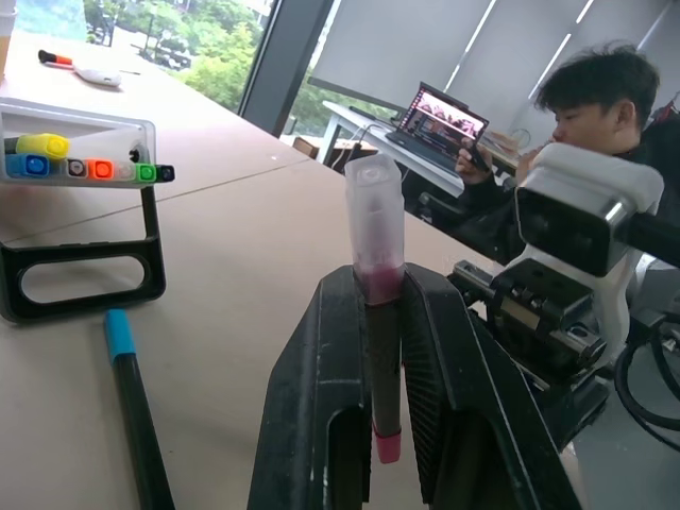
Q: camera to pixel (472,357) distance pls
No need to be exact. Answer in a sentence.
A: The z-distance from the camera to pixel (472,357) is 6 cm.
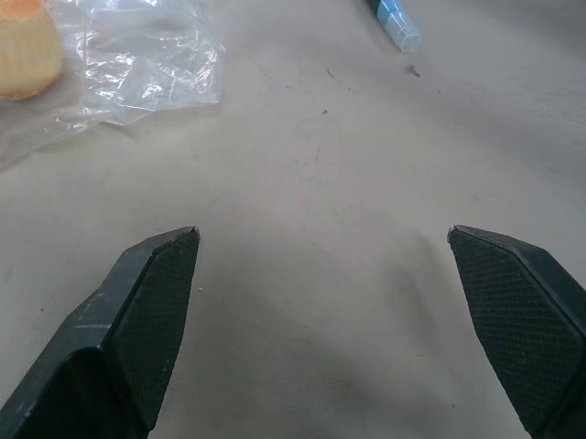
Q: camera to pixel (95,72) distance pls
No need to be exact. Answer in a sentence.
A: The z-distance from the camera to pixel (95,72) is 14 cm.
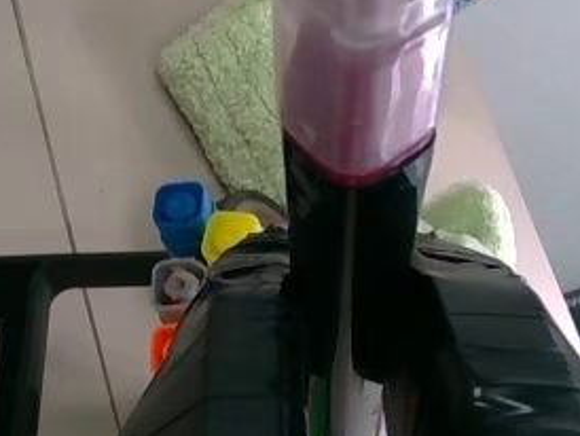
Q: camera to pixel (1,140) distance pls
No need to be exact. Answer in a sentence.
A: The z-distance from the camera to pixel (1,140) is 23 cm.
